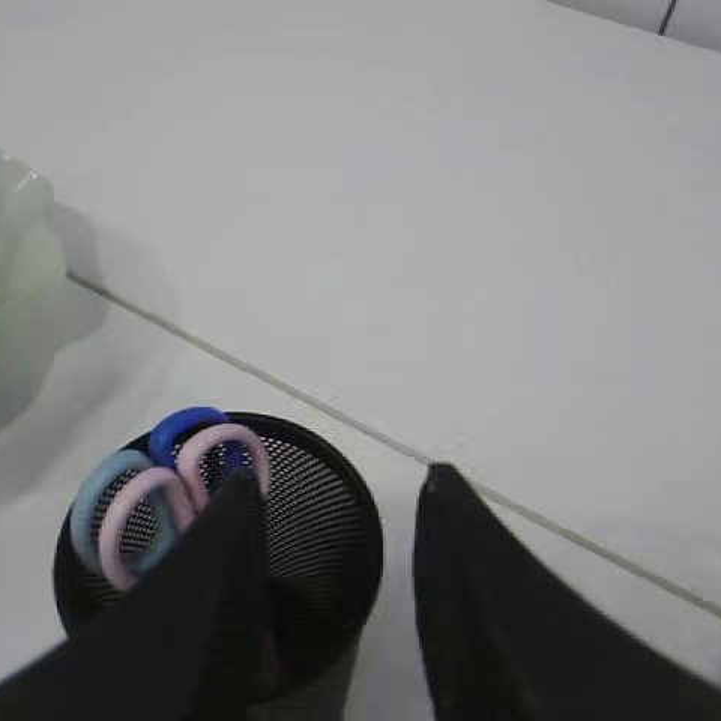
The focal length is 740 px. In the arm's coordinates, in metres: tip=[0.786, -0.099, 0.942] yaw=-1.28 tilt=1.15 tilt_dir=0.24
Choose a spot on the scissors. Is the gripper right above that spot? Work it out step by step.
Scissors: at (171, 482)
Where the gripper would land: (301, 651)
Offset right in the picture ≈ -0.035 m
Offset up in the picture ≈ 0.034 m
Picture right, in the arm's axes = (cos(yaw), sin(yaw)) = (cos(-1.28), sin(-1.28)) = (0.287, -0.958)
Picture up, in the arm's axes = (-sin(yaw), cos(yaw)) = (0.958, 0.287)
Move = offset right × picture right + offset up × picture up = -0.035 × (0.287, -0.958) + 0.034 × (0.958, 0.287) = (0.023, 0.043) m
Goal = tip + move = (0.786, -0.099) + (0.023, 0.043) = (0.809, -0.056) m
Length of the move = √(0.023² + 0.043²) = 0.049 m
Lined up (within 0.02 m)? 0.049 ≥ 0.02, so no
